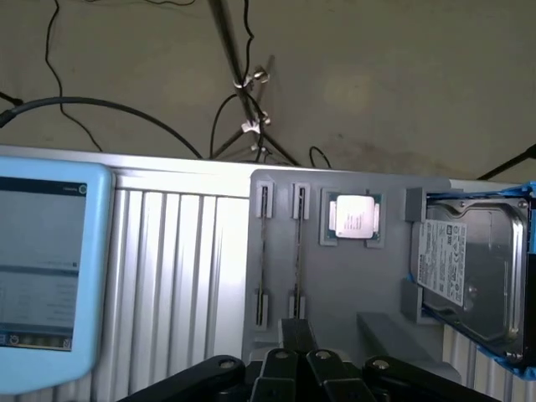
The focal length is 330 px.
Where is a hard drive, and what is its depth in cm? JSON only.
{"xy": [473, 274], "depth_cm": 23.1}
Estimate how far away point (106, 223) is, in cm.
32.3
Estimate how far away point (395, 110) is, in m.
1.194
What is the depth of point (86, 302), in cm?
31.5
